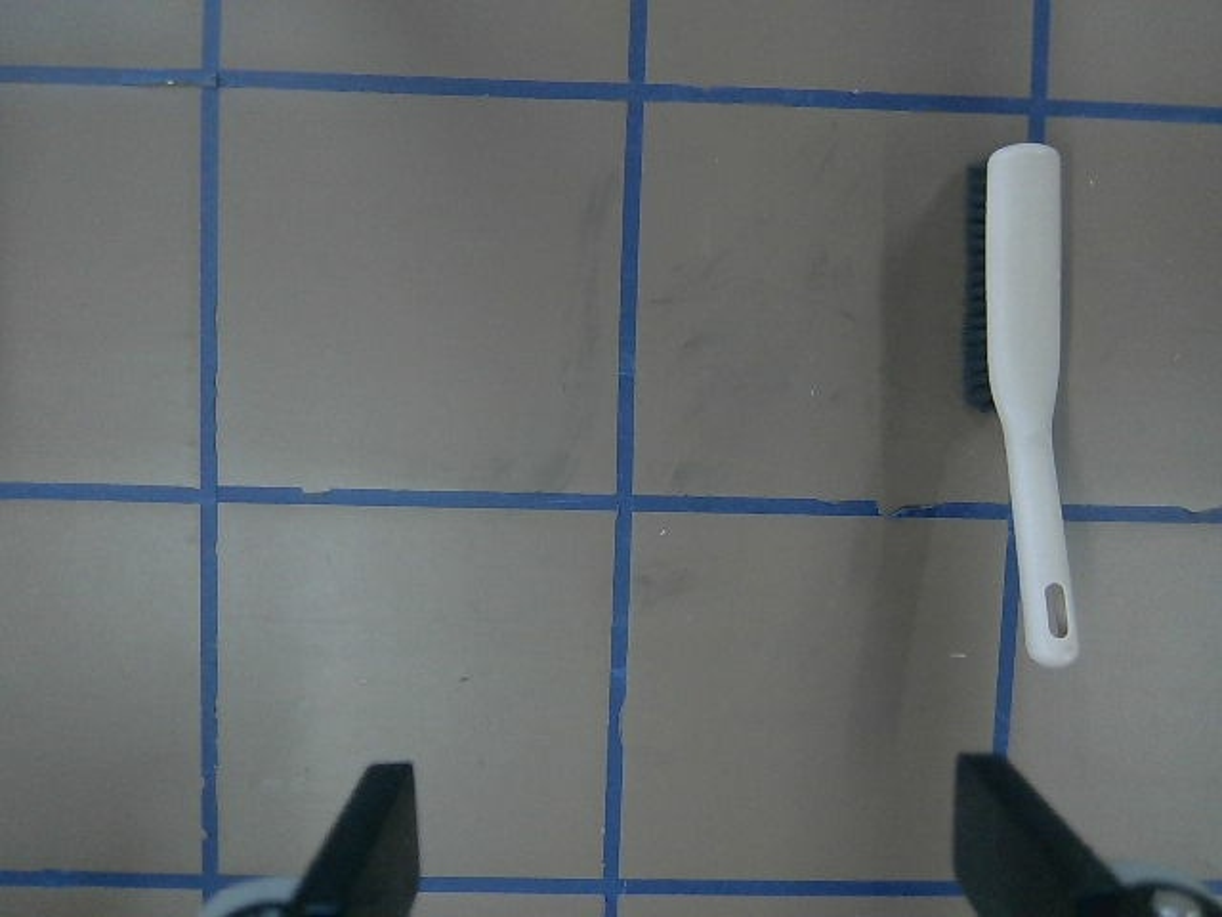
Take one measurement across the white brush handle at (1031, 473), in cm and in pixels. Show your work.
Actual size ≈ 27.9 cm
Edge pixels: (1019, 146), (1039, 661)
Size in the image = √((1039 − 1019)² + (661 − 146)²) = 515 px
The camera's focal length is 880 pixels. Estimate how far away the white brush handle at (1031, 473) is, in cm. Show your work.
Depth = focal length × actual size / size in the image = 880 × 27.9 / 515 = 47.7 cm
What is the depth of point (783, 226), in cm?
52.2
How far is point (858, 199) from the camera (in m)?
0.521
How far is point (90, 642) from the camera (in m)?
0.528
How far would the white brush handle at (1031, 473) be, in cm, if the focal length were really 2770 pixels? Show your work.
Depth = focal length × actual size / size in the image = 2770 × 27.9 / 515 = 150.1 cm
